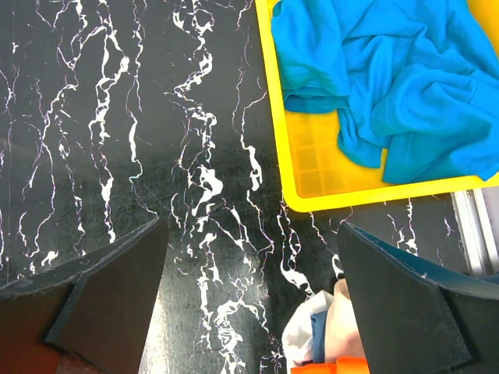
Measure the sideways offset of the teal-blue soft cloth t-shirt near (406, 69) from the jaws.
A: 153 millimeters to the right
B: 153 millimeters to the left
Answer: A
